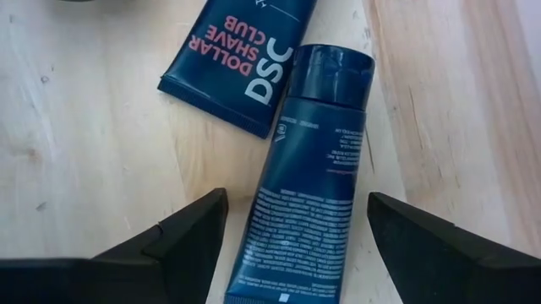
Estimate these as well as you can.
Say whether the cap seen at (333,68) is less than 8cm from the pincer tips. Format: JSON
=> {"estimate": true}
